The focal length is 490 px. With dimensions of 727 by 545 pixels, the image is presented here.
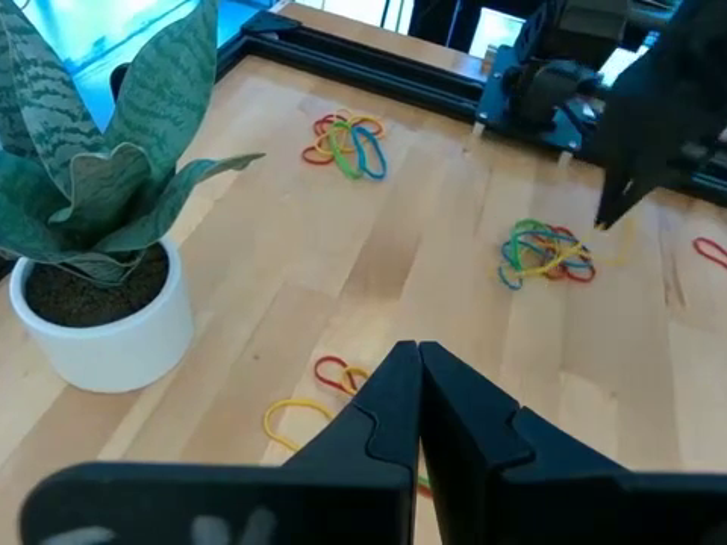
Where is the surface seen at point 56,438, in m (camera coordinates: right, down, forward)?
(-0.194, 0.105, 0.302)

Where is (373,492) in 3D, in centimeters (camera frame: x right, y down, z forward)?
(0.1, 1.6, 3.4)

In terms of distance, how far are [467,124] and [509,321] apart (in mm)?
289

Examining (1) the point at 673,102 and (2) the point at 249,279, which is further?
(2) the point at 249,279

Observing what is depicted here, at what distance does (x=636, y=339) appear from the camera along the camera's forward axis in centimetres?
42.7

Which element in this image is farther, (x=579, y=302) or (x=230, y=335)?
(x=579, y=302)

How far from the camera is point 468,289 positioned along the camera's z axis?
0.435 metres

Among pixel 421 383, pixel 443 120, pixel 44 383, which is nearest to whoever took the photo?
pixel 421 383

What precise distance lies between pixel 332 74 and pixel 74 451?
50.2 cm

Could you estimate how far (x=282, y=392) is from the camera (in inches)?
13.63

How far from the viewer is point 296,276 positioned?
414 millimetres

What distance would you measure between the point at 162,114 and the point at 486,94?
45.0 centimetres

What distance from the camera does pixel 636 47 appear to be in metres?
0.762

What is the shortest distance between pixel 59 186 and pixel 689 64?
0.368 meters

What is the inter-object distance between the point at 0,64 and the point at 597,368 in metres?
0.443

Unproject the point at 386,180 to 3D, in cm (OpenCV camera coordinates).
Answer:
(2.4, -9.5, 51.0)

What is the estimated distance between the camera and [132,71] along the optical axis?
9.97 inches

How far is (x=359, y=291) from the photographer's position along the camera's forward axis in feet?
1.361

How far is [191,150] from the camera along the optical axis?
1.623ft

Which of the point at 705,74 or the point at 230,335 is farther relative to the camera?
the point at 230,335

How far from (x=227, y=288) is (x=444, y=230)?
212mm

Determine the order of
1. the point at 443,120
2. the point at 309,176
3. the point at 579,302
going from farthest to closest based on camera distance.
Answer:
the point at 443,120
the point at 309,176
the point at 579,302

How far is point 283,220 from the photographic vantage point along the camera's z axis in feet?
1.486
